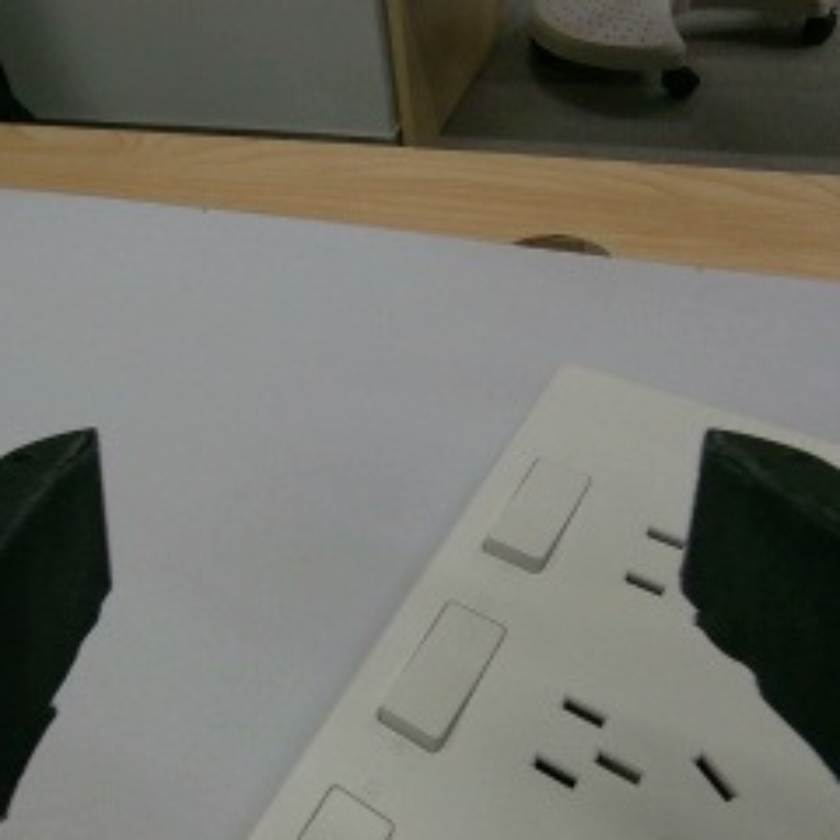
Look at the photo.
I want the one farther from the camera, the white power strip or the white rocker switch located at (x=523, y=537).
white rocker switch

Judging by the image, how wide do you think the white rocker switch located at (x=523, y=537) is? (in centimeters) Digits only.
1.2

